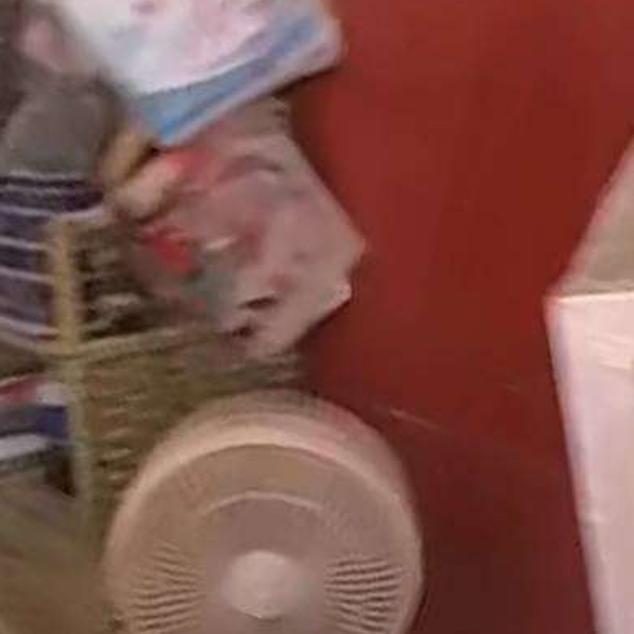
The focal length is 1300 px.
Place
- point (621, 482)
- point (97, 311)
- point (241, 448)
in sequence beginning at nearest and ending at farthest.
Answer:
point (621, 482), point (241, 448), point (97, 311)

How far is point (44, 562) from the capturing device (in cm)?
164.2

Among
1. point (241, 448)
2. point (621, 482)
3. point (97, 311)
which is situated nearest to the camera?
point (621, 482)

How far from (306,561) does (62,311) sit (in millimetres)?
373

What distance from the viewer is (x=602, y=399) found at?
1.453ft

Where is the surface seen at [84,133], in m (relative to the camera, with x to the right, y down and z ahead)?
(-0.232, -0.184, 1.328)

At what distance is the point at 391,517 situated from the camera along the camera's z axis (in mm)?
1069

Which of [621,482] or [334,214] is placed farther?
[334,214]

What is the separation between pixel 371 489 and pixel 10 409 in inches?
30.04

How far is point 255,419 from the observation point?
3.505 ft

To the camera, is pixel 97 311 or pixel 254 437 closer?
pixel 254 437

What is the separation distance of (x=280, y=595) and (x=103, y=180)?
1.536ft

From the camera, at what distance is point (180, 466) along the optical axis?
1.050 meters

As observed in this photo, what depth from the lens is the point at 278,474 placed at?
1046 millimetres

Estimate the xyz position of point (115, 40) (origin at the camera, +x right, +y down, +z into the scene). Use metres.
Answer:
(-0.201, -0.277, 1.322)

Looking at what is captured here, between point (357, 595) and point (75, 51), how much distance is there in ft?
2.022

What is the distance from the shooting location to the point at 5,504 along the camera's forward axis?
161.4cm

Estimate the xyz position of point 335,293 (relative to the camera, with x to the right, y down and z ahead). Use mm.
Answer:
(20, -25, 1402)

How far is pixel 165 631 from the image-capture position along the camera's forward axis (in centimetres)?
109.4

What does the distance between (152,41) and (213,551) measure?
0.532 m

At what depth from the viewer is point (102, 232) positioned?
4.145 feet

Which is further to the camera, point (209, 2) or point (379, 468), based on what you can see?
point (209, 2)

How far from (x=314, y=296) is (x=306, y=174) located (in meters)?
0.131
